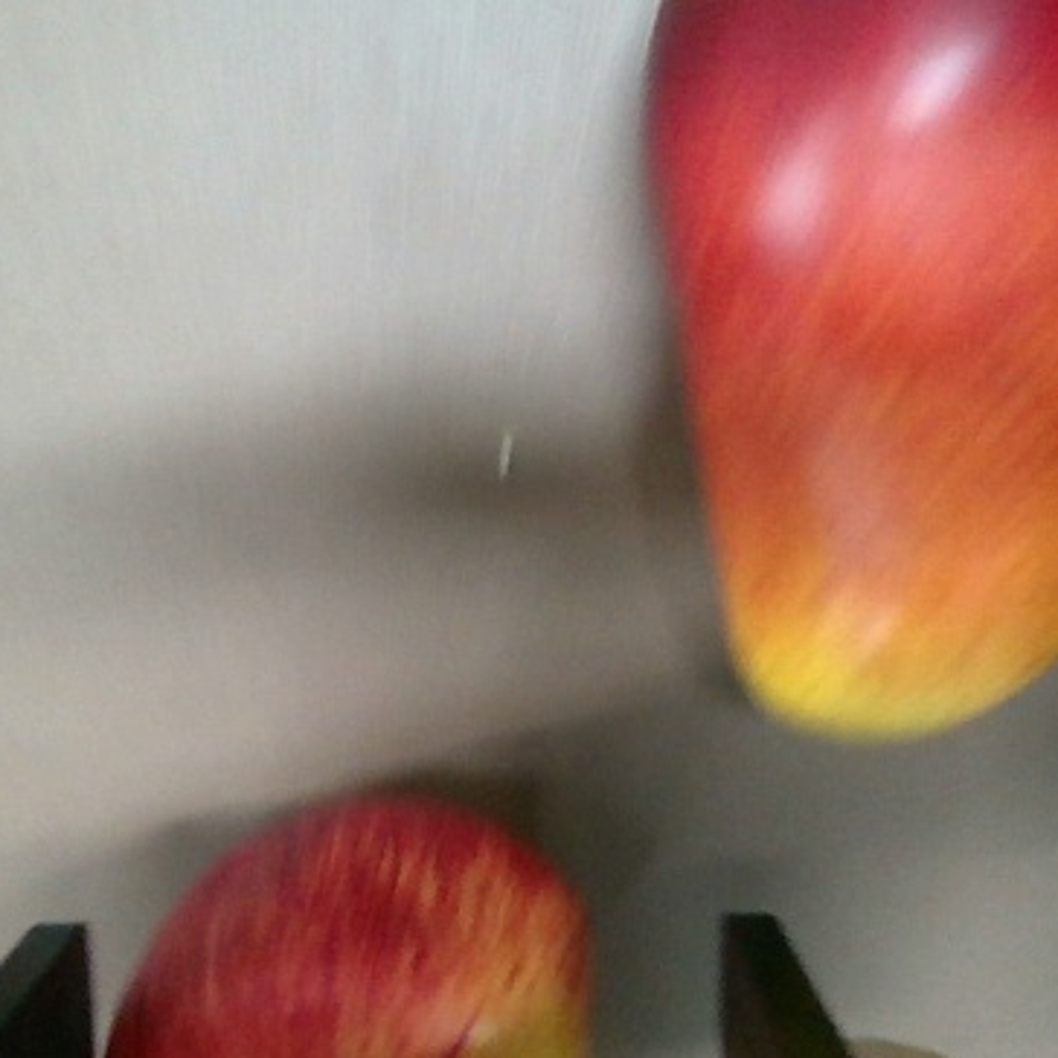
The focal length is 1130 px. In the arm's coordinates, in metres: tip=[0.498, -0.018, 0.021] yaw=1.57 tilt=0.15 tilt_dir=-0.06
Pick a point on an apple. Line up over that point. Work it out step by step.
Apple: at (344, 1007)
Where the gripper would land: (412, 950)
Error right in the picture ≈ -0.006 m
Error up in the picture ≈ 0.009 m (measured in the arm's xy plane; from this camera angle, the point appears below the landing spot)
Picture right, in the arm's axes = (cos(yaw), sin(yaw)) = (cos(1.57), sin(1.57)) = (0.001, 1.000)
Picture up, in the arm's axes = (-sin(yaw), cos(yaw)) = (-1.000, 0.001)
Move = error right · picture right + error up · picture up = -0.006 · (0.001, 1.000) + 0.009 · (-1.000, 0.001) = (-0.009, -0.006) m
New position = tip + move = (0.498, -0.018) + (-0.009, -0.006) = (0.489, -0.024) m
Distance to move = √((-0.009)² + (-0.006)²) = 0.011 m
Lined up to begin with (within 0.02 m)? 0.011 < 0.02, so yes
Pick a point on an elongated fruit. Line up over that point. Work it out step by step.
Elongated fruit: at (937, 251)
Where the gripper would land: (412, 950)
Error right in the picture ≈ 0.060 m
Error up in the picture ≈ 0.098 m
Picture right, in the arm's axes = (cos(yaw), sin(yaw)) = (cos(1.57), sin(1.57)) = (0.001, 1.000)
Picture up, in the arm's axes = (-sin(yaw), cos(yaw)) = (-1.000, 0.001)
Move = error right · picture right + error up · picture up = 0.060 · (0.001, 1.000) + 0.098 · (-1.000, 0.001) = (-0.098, 0.060) m
New position = tip + move = (0.498, -0.018) + (-0.098, 0.060) = (0.400, 0.042) m
Distance to move = √((-0.098)² + 0.060²) = 0.115 m
Lined up to begin with (within 0.02 m)? 0.115 ≥ 0.02, so no
